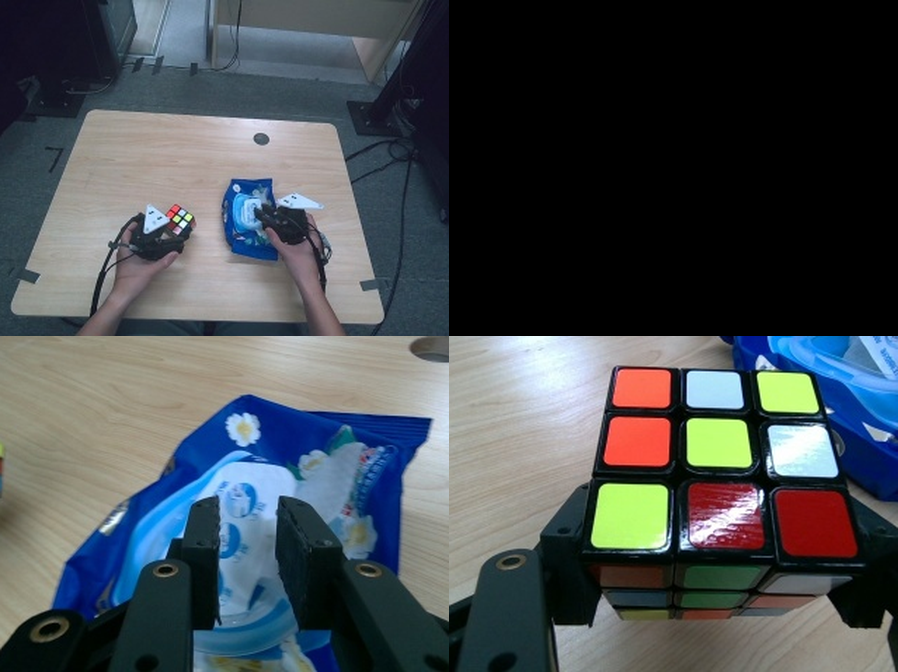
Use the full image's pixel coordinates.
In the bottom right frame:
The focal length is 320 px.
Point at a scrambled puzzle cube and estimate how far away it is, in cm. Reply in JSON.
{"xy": [714, 489], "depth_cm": 7.2}
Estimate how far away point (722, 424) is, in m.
0.08
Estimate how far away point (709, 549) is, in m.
0.07
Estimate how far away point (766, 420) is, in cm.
8.2
